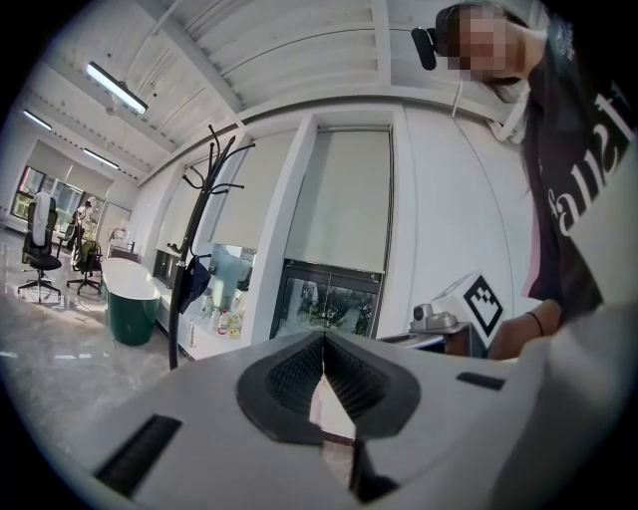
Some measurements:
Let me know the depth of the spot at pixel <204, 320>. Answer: Approximately 115.4 centimeters.
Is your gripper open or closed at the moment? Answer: Closed or nearly closed, with the tips together
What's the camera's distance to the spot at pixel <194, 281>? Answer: Approximately 60.8 centimeters.
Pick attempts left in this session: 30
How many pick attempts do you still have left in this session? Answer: 30 pick attempts
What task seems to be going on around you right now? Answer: It isn't clear, but a person is standing close by with a hand near a device that has a black-and-white marker on it.
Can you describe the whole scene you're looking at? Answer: I'm in a bright, white-walled indoor space with ceiling lights, windows with pale blinds and a shiny floor. A dark coat rack stands near the windows, with a green and white tub-like object and office chairs off to the left. On the right, a person in a dark shirt with white lettering stands beside a device with a black-and-white marker.
